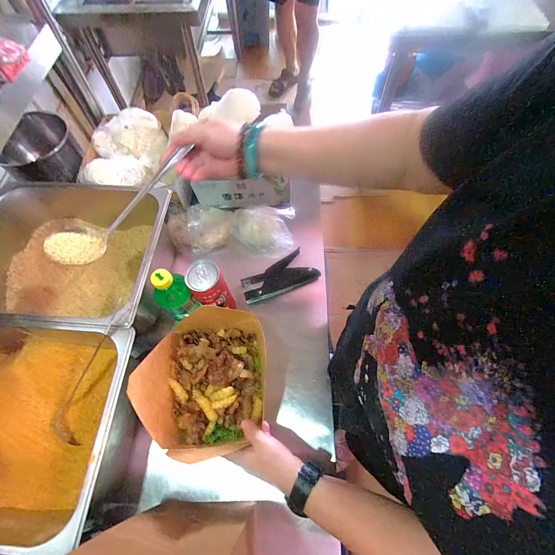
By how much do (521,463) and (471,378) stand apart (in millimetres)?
55

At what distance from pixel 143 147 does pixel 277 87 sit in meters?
1.710

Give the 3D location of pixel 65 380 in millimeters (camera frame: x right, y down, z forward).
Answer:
(-346, 168, 495)

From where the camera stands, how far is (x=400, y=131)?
382mm

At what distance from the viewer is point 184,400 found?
46.3cm

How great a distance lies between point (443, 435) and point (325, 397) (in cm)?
55.7

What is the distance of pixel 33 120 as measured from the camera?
68.7 centimetres

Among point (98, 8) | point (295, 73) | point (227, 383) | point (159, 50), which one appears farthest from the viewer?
point (295, 73)

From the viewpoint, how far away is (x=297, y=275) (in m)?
0.593

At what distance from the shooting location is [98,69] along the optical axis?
142.7 centimetres

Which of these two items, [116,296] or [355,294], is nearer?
[116,296]

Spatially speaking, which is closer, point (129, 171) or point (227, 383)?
point (227, 383)

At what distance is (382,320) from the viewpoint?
11.56 inches

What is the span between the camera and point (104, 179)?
1.934 ft

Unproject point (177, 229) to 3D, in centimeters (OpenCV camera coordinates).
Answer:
(-21.0, -9.9, 63.5)

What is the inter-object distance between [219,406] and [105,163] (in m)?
0.528

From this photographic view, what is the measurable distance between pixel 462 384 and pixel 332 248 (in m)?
1.305

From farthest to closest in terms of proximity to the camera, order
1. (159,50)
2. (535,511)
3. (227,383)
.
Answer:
(159,50)
(227,383)
(535,511)

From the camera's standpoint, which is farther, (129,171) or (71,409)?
(129,171)

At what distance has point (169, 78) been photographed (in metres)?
1.813

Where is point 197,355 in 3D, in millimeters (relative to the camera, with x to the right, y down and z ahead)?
(-128, 126, 488)

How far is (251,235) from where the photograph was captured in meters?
0.634

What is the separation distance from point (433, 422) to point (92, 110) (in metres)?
0.871
